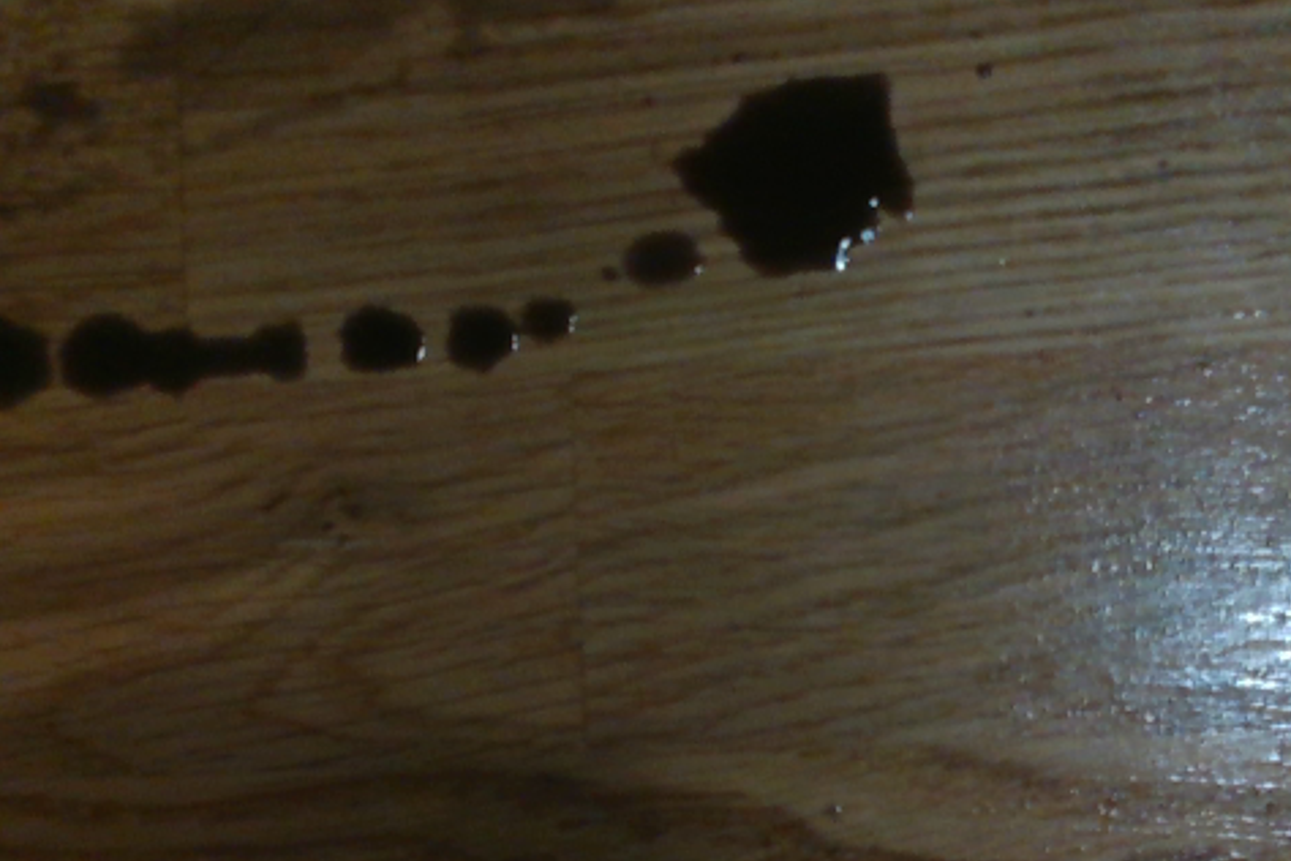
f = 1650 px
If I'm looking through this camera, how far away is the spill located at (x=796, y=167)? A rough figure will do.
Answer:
Close to 22 centimeters.
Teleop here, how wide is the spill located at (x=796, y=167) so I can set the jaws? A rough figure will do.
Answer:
I'd say 3 centimeters.
